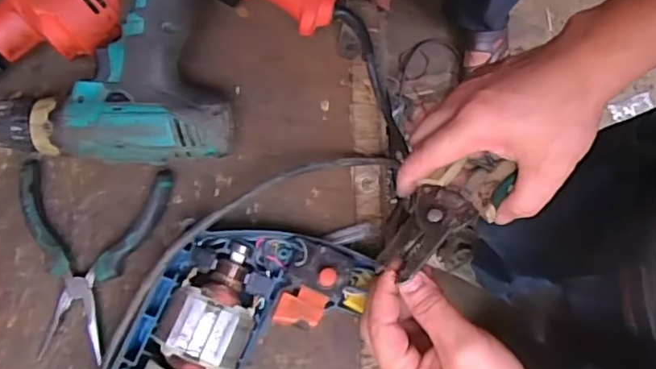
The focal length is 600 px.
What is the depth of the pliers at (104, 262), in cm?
45.0
